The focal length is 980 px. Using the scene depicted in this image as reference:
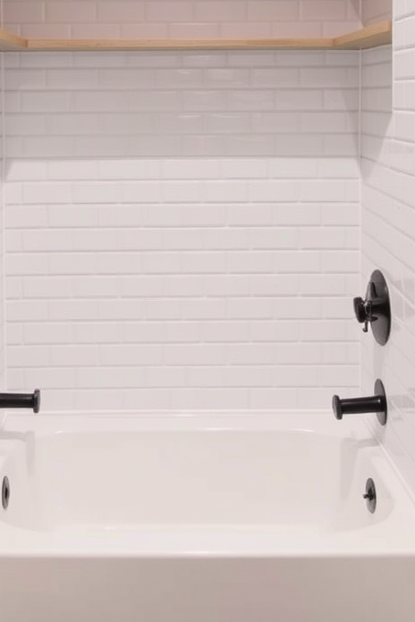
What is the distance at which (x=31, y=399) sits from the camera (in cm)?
282

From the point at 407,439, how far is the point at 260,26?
1.39m

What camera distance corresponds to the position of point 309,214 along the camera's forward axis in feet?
10.3

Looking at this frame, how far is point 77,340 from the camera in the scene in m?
3.19

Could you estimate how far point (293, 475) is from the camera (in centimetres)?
308

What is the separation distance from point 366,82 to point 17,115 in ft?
3.64

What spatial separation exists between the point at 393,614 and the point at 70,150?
1676 millimetres

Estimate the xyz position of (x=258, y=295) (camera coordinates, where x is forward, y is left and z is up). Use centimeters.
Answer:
(319, -16, 5)

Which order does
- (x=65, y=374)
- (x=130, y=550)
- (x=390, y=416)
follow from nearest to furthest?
(x=130, y=550), (x=390, y=416), (x=65, y=374)

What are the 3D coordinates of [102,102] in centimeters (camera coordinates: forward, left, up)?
(309, 34, 67)

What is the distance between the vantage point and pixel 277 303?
320 cm

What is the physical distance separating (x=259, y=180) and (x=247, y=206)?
0.10 meters

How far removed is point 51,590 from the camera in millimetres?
2244

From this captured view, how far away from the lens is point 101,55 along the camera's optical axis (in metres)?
3.06

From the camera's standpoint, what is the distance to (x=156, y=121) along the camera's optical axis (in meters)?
3.10

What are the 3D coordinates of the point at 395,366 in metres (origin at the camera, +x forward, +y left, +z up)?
(2.63, -0.49, -0.14)

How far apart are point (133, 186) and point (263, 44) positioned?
0.63 meters

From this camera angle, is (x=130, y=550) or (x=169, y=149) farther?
(x=169, y=149)

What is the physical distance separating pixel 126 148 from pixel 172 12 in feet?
1.50

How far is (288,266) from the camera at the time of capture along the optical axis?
10.4 ft

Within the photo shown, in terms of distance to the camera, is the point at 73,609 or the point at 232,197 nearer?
the point at 73,609

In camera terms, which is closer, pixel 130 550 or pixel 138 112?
pixel 130 550

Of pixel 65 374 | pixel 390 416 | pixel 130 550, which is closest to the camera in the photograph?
pixel 130 550
